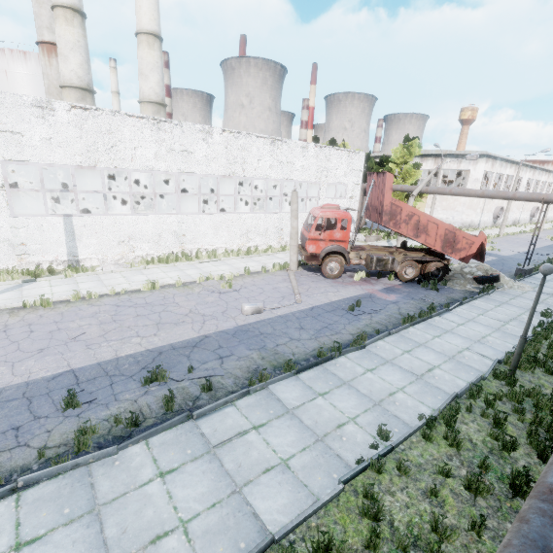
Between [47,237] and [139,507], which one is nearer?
[139,507]

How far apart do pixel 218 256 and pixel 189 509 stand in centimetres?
1706

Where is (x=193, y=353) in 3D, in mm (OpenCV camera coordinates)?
(-2503, 2332, 9409)

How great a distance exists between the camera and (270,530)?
15.4 feet

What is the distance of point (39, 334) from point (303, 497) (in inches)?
372

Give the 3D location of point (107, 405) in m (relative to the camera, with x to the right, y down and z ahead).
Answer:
(-3.87, 2.96, 7.10)

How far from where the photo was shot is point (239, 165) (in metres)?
20.9

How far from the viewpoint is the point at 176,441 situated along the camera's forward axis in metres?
6.25

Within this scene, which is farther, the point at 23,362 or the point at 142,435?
the point at 23,362

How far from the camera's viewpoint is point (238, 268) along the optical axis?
60.6 feet

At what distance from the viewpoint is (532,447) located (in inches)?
260

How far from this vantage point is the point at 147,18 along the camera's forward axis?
31439mm

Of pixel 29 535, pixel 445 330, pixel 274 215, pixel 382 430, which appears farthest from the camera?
pixel 274 215

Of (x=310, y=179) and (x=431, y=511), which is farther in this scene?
(x=310, y=179)

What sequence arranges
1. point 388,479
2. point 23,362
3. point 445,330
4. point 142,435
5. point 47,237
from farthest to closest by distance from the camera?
point 47,237
point 445,330
point 23,362
point 142,435
point 388,479

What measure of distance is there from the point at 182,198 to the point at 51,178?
12.7 meters

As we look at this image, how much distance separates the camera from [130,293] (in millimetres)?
13647

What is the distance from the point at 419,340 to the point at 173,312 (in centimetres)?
923

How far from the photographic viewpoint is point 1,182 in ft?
46.4

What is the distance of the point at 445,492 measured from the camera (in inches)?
218

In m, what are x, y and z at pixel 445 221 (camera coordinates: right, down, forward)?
(24.34, -7.95, 44.75)

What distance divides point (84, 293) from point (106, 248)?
206 inches

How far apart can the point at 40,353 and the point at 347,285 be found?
13250mm
